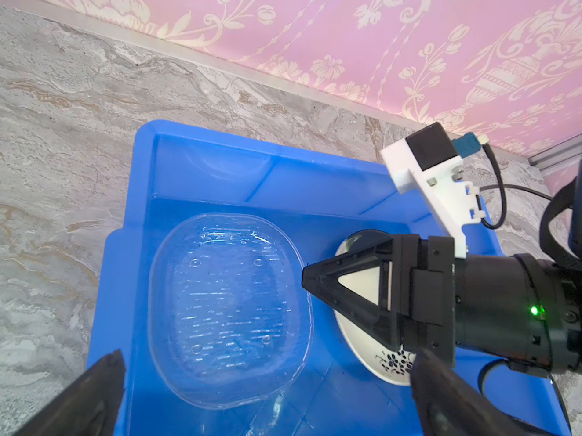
[request] Determine whether the point at column 8, row 208 or the point at column 253, row 86 is closer to the camera.
[reply] the point at column 8, row 208
[request] The point at column 167, row 95 — depth? Measure in cm. A rough figure will do.
[reply] approximately 32 centimetres
[request] Note to self: check how much farther the point at column 275, row 389 is from the camera than the point at column 449, row 156. Measure in cm. A rough figure will do.
[reply] approximately 5 centimetres
[request] Camera-to-point at column 58, row 385 range? Measure in cm. A rough figure will do.
[reply] approximately 20 centimetres
[request] how about the point at column 251, row 302, is it farther than 19 centimetres from the camera
[reply] yes
[request] How far do you reckon the point at column 8, row 208 is from the point at column 251, row 302? Measure in cm. A rough figure will do.
[reply] approximately 21 centimetres
[request] What is the true 3D distance from the point at column 167, row 95 to the point at column 58, row 385? Measure in cm. A rough figure will do.
[reply] approximately 27 centimetres
